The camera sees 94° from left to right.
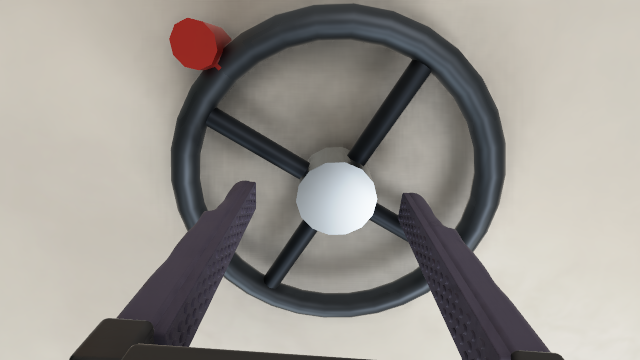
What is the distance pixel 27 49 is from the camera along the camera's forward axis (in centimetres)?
17.2

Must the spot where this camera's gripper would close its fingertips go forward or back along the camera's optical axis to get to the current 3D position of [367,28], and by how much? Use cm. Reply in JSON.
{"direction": "back", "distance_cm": 3.1}

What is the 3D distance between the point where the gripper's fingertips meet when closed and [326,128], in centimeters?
4.7

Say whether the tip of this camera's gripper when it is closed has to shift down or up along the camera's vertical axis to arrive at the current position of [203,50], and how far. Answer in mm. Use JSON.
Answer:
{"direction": "up", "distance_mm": 71}

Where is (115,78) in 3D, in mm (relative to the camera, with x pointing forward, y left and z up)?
(177, 122, 61)

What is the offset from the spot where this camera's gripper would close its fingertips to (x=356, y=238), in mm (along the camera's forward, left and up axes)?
(47, -22, -31)

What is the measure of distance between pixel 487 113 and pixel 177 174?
0.167 metres

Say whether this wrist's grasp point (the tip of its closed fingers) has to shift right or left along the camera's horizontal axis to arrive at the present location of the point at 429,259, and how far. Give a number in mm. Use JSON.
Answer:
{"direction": "right", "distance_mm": 39}

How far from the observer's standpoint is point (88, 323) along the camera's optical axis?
25.0 cm

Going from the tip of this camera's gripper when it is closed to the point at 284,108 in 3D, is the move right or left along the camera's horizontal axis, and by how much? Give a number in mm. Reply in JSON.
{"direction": "left", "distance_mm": 26}

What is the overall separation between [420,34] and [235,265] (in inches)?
6.57

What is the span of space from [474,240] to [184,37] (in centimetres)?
18.8

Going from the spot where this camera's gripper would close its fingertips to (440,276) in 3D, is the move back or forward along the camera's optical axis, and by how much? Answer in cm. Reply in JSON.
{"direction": "back", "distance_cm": 6.1}

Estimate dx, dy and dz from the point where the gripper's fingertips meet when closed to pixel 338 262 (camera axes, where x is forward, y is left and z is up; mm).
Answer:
(55, -9, -50)

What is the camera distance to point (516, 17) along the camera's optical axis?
0.531ft

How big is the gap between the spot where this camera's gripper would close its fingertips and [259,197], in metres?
0.059

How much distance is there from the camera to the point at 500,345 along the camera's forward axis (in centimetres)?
7.5

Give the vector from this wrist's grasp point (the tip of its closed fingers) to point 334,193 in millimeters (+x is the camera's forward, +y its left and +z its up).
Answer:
(-8, -3, 4)

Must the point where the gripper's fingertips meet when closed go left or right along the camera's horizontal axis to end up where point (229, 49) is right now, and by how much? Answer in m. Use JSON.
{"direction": "left", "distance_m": 0.048}

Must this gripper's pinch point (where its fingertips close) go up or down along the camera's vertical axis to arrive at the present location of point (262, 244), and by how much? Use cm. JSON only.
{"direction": "down", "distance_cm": 3.6}
